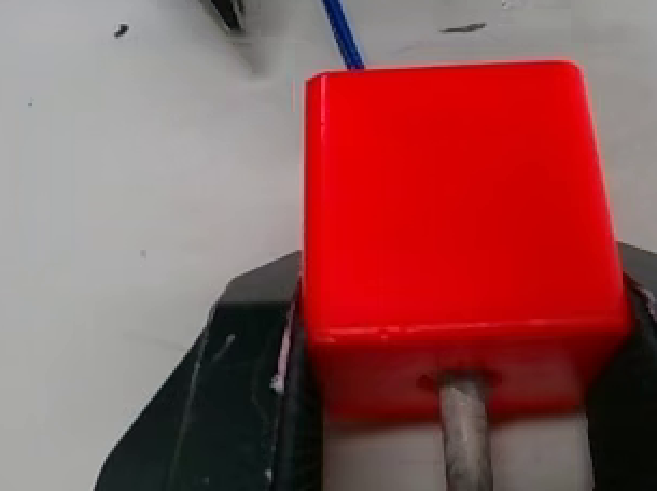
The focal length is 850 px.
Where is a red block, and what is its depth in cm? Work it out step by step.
Location: (455, 227)
Opposite edges: (304, 250), (612, 235)
Span in pixels = √((612 - 304)² + (250 - 235)²) = 308 px
True span ≈ 2.8 cm
Distance = focal length · true span / span in pixels = 850 · 2.8 / 308 = 7.7 cm
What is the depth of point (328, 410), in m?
0.090
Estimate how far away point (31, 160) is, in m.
0.112
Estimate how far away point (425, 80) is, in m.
0.087
